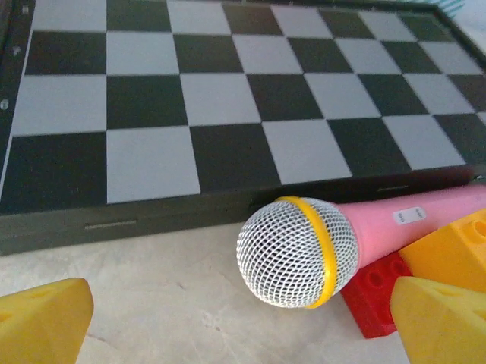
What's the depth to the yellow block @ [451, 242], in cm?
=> 13.1 centimeters
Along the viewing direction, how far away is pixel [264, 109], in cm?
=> 17.0 centimeters
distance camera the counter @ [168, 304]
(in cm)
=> 14.6 centimeters
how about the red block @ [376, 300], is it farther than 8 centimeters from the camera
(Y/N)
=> Y
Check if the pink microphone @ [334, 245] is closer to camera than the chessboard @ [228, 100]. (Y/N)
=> Y
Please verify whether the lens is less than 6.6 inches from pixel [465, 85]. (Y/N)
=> N
